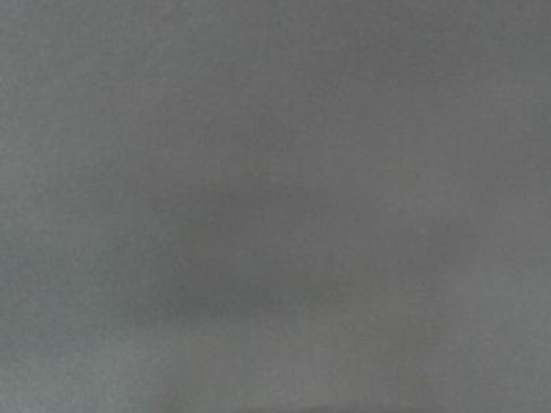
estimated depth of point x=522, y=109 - 0.12 m.
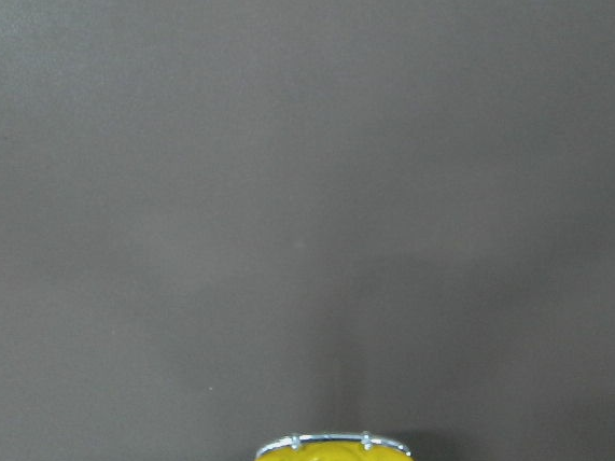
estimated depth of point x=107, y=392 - 0.19 m.
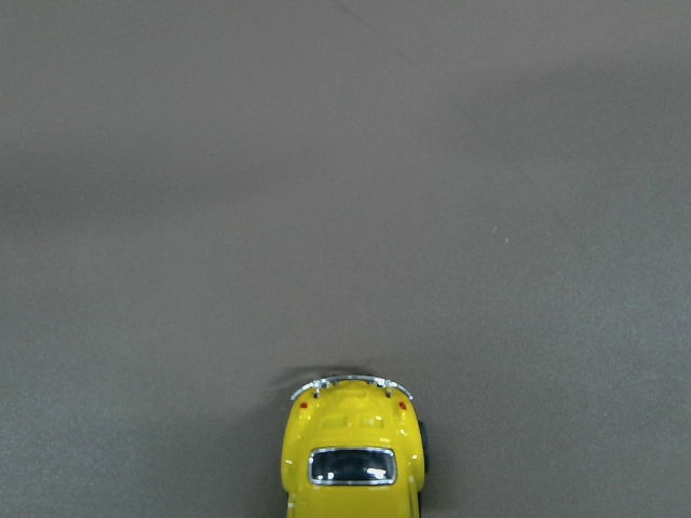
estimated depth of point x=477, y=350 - 0.19 m.
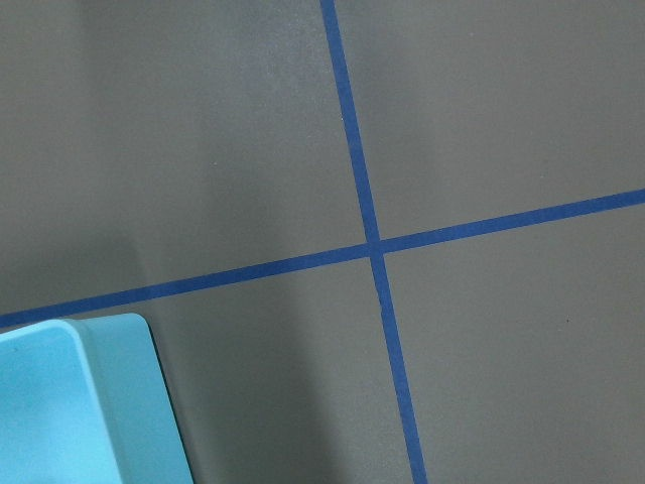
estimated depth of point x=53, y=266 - 0.35 m.
